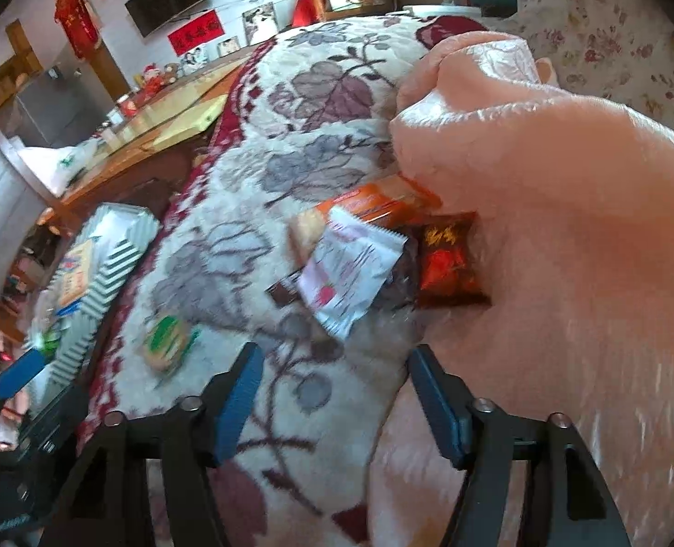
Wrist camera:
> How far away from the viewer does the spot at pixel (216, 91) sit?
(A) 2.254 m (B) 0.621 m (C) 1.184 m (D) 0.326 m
(B)
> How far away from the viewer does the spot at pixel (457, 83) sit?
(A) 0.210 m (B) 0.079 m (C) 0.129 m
(A)
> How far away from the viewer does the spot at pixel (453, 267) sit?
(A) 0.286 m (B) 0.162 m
(B)
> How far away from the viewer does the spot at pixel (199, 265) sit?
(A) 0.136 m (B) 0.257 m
(B)
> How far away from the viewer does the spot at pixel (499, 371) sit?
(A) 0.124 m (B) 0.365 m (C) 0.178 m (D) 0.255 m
(A)
